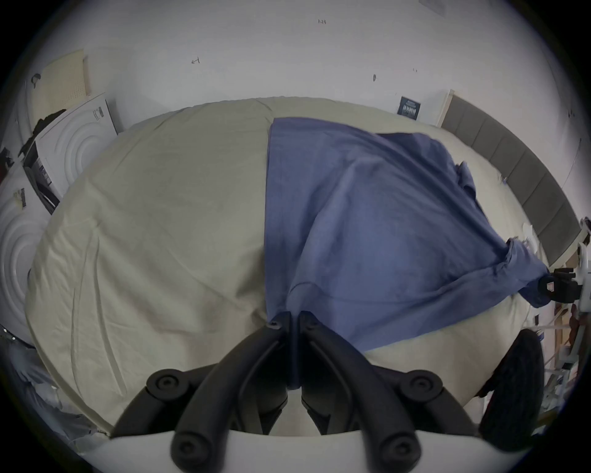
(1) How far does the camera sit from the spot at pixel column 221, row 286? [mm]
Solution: 157 mm
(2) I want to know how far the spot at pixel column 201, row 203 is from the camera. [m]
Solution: 0.215 m
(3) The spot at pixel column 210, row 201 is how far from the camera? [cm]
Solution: 21.8 cm
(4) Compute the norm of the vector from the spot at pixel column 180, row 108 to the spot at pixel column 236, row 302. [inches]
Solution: 44.2 in
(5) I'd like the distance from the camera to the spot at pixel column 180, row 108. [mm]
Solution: 669 mm
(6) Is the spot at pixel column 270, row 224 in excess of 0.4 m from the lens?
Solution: No
